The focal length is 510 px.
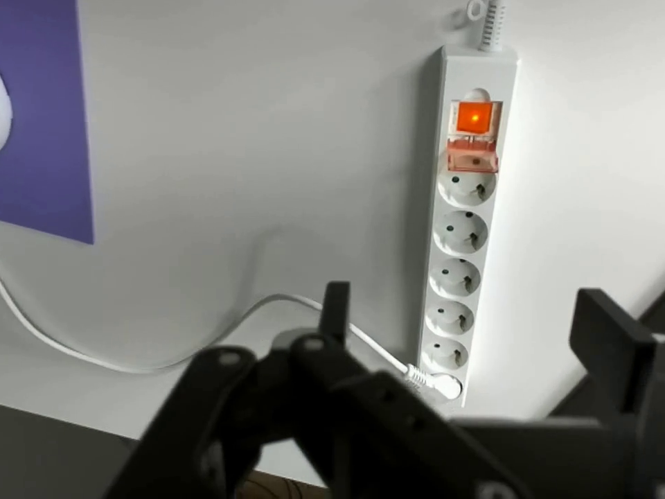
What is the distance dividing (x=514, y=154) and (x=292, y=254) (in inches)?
8.17

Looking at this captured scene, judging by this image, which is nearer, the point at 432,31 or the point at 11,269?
the point at 432,31

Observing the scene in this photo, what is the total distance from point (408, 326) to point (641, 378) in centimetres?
36.7

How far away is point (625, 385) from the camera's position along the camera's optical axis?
0.127 meters

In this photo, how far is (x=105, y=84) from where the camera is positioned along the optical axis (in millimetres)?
402

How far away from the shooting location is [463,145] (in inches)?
13.40

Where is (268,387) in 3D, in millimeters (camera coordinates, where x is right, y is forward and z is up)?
(-14, 113, -30)

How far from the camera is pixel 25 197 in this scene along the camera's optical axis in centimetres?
47.6

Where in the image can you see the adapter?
(479, 76)

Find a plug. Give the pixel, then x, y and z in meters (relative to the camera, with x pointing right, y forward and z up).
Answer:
(445, 384), at (0.107, 0.473, -0.128)

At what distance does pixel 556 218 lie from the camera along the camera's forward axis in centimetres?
39.7

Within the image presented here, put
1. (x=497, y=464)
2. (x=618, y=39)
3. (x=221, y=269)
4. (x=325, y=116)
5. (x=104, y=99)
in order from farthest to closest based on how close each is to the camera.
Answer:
(x=221, y=269)
(x=104, y=99)
(x=325, y=116)
(x=618, y=39)
(x=497, y=464)

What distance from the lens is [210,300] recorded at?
509 mm

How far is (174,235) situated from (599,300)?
39.6 cm

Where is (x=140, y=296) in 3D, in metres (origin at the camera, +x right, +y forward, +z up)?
(-0.190, 0.522, -0.047)

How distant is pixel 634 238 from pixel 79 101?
455 mm

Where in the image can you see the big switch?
(474, 118)

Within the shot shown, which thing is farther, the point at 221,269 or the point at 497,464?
the point at 221,269

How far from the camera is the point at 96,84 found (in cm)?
40.4

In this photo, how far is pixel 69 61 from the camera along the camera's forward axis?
1.304 ft
